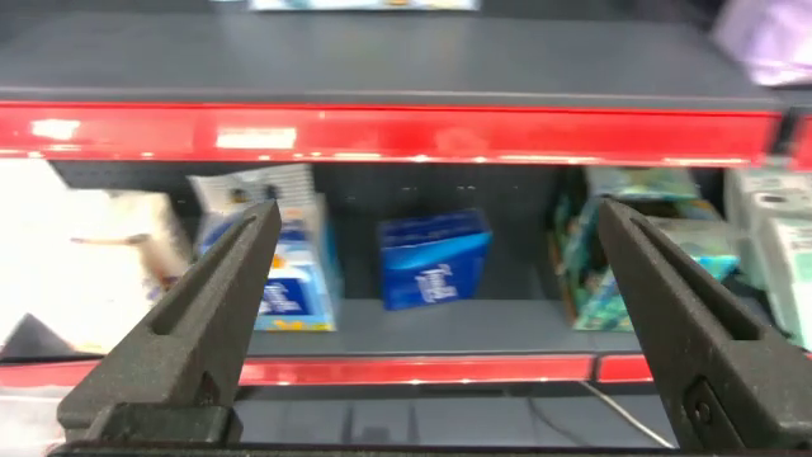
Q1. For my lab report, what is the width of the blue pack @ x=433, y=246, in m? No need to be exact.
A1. 0.15 m

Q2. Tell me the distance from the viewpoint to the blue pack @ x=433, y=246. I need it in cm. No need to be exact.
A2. 55 cm

